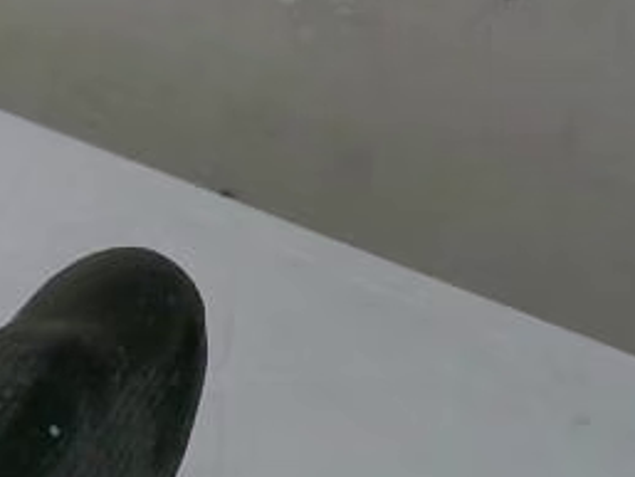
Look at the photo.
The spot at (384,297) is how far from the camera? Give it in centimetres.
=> 45.0 cm, roughly.
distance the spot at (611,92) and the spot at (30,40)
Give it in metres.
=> About 0.504 m.
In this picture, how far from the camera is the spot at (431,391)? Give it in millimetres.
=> Its depth is about 384 mm.
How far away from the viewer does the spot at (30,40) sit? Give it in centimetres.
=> Around 83.5 cm.
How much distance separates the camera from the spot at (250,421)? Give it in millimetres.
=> The camera is 361 mm from the spot at (250,421).
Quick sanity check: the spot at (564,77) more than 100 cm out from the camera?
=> nope
